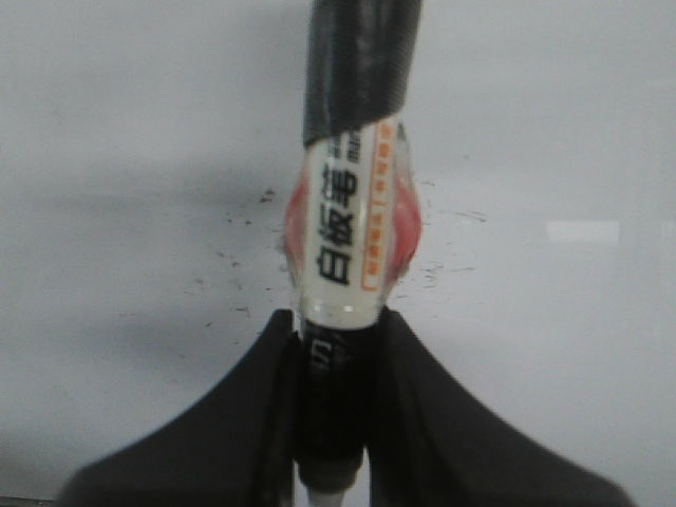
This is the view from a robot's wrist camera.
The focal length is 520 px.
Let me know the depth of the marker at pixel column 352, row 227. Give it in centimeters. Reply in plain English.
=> Relative to the camera, the marker at pixel column 352, row 227 sits at a depth of 9.5 centimeters.
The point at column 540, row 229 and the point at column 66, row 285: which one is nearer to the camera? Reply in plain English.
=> Of the point at column 540, row 229 and the point at column 66, row 285, the camera is closer to the point at column 540, row 229.
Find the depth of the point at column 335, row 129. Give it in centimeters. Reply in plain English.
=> The camera sees the point at column 335, row 129 at a depth of 9.1 centimeters.
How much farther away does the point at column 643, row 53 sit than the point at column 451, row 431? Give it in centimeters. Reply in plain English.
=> The camera's distance to the point at column 643, row 53 is greater than its distance to the point at column 451, row 431 by 7.6 centimeters.
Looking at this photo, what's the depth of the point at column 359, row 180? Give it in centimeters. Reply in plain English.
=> From the lens, the point at column 359, row 180 is about 9.3 centimeters away.
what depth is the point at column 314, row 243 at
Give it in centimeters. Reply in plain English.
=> The camera is separated from the point at column 314, row 243 by 9.7 centimeters.
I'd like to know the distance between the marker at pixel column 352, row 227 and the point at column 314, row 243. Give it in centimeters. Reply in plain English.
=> From the marker at pixel column 352, row 227 to the point at column 314, row 243 it is 0.8 centimeters.
